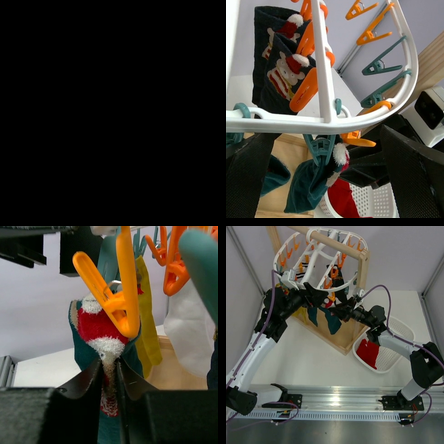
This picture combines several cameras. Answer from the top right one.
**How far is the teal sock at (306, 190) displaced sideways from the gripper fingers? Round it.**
My estimate is 2 centimeters left.

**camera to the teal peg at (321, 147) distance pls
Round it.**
16 centimeters.

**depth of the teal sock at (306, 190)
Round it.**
Somewhere near 18 centimeters.

